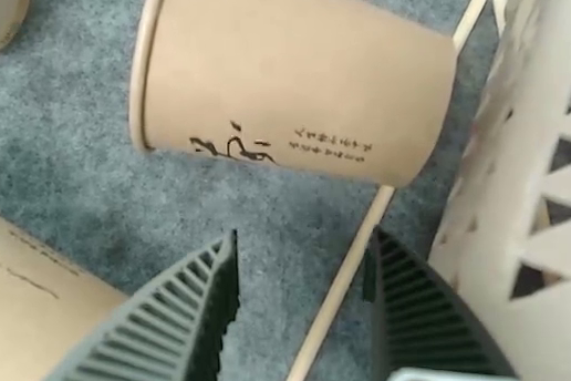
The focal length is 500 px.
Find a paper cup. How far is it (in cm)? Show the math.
Location: (293, 74)
Opposite edges: (140, 26), (439, 126)
Apparent size = √((439 - 140)² + (126 - 26)²) = 315 px
True size ≈ 8.6 cm
Depth = focal length × true size / apparent size = 500 × 8.6 / 315 = 13.7 cm
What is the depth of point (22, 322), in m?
0.127
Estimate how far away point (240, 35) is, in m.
0.134
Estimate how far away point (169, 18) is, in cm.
13.0
